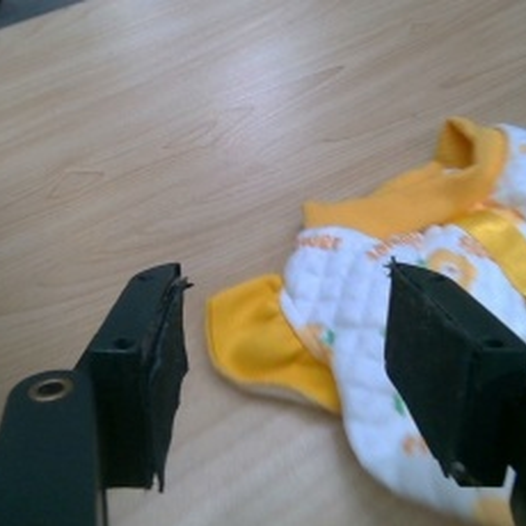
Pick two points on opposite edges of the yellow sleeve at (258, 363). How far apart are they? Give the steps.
Actual size ≈ 3.2 cm
Edge pixels: (228, 379), (301, 341)
Size in pixels = √((301 - 228)² + (379 - 341)²) = 82 px
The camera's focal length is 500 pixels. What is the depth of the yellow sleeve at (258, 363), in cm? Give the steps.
Distance from the camera = focal length · actual size / size in pixels = 500 · 3.2 / 82 = 19.5 cm
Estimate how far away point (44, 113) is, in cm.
30.3
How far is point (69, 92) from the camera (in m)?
0.314
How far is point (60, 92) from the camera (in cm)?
31.4
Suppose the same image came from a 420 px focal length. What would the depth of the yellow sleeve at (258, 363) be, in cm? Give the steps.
Distance from the camera = focal length · actual size / size in pixels = 420 · 3.2 / 82 = 16.4 cm
